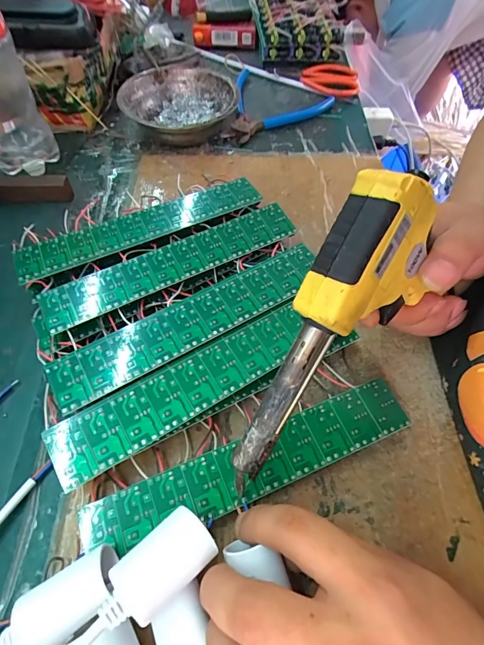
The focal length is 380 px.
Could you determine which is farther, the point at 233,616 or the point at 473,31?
the point at 473,31

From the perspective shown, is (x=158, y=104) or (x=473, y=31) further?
(x=473, y=31)

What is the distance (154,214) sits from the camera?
31.6cm

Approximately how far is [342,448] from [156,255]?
0.192 m

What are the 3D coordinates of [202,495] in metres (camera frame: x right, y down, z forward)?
(-0.023, 0.101, 0.219)

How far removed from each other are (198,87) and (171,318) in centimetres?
34.1

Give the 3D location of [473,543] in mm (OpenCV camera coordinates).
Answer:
(134, 129, 220)

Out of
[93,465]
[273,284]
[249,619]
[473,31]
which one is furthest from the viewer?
[473,31]

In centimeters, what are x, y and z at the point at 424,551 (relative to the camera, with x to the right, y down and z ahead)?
(10.5, 13.2, 21.7)

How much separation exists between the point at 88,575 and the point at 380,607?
13.0 centimetres

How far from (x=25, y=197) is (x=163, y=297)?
198 millimetres

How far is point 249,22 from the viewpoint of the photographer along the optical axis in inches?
21.52

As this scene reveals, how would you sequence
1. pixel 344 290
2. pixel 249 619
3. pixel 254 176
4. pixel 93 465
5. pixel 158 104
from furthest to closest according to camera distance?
pixel 158 104, pixel 254 176, pixel 93 465, pixel 344 290, pixel 249 619

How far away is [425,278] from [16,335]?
28.6 centimetres

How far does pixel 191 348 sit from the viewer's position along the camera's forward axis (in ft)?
0.811

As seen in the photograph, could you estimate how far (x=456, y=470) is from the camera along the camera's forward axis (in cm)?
24.1

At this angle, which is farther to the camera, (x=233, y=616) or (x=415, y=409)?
(x=415, y=409)

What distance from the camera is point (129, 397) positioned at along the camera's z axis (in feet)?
0.764

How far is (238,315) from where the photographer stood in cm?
26.2

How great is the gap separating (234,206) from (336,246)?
0.160 meters

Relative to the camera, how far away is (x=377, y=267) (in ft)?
0.596

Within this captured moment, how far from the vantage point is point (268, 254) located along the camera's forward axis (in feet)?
1.042

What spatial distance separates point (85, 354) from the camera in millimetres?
243
